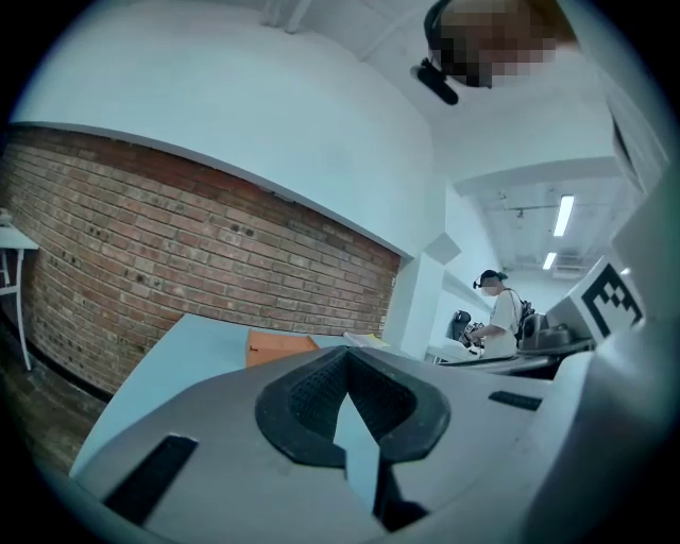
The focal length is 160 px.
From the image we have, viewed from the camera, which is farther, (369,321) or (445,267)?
(445,267)

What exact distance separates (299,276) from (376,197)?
64.7cm

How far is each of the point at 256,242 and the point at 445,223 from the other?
118.0 cm

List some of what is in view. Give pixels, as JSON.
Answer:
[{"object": "person", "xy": [502, 318]}]

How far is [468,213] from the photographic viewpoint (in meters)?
1.785

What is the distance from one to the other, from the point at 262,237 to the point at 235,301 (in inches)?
12.99

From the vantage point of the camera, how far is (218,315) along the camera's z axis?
622 mm

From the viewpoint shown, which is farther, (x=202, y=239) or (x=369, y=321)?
(x=369, y=321)

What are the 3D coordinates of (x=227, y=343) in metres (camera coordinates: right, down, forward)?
(-0.406, 0.261, 0.474)

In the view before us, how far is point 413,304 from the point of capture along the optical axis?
1.069 meters

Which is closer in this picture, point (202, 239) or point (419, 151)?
point (202, 239)

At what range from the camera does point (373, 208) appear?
0.892 m

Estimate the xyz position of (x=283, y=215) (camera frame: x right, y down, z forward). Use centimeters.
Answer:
(-29.6, -28.3, 76.3)

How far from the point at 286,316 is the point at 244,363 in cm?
39.1

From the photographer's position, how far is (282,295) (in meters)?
0.782

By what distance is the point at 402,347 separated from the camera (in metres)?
1.033

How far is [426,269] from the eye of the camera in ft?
3.709

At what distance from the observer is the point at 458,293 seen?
195.3 cm
